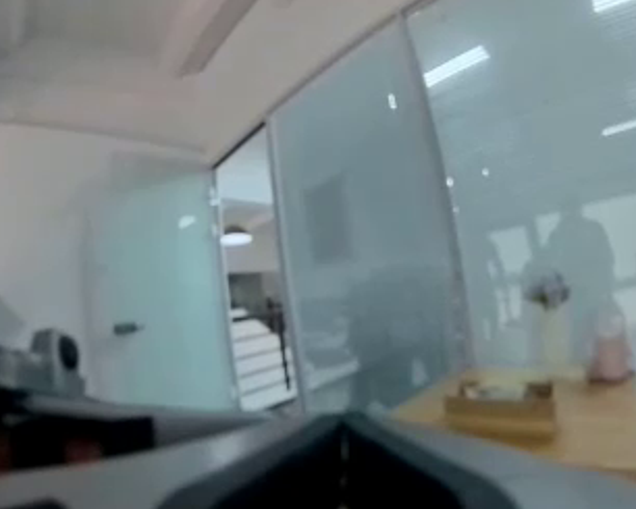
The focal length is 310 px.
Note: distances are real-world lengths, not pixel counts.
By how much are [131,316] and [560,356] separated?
7.639 ft

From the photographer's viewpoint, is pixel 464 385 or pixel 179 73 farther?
pixel 179 73

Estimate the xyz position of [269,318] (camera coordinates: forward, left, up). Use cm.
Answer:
(287.3, 45.8, -59.8)

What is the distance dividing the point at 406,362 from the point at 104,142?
2.536 metres

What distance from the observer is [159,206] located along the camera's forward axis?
2.273 metres

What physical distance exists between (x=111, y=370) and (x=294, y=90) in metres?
2.120

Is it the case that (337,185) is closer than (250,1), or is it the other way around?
(337,185)

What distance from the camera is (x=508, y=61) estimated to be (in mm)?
930

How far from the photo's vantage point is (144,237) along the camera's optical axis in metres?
2.153

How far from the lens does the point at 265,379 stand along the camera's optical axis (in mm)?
2671

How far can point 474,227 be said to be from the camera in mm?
1051

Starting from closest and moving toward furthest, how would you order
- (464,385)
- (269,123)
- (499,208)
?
(464,385), (499,208), (269,123)

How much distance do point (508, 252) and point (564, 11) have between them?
90.3 cm

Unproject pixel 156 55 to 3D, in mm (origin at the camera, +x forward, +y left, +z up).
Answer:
(2500, 1508, 1848)

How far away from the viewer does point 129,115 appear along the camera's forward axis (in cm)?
232.5

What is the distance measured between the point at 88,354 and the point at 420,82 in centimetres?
241.0

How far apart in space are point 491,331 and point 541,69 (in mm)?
943

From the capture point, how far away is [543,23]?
32.08 inches

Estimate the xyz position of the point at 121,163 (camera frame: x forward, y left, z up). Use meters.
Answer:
(2.156, 1.493, 0.698)

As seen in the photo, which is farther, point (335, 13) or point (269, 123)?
point (269, 123)

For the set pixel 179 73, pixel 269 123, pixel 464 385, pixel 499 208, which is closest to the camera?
pixel 464 385

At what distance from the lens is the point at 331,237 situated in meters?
1.561

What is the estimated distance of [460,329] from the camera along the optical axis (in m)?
1.075
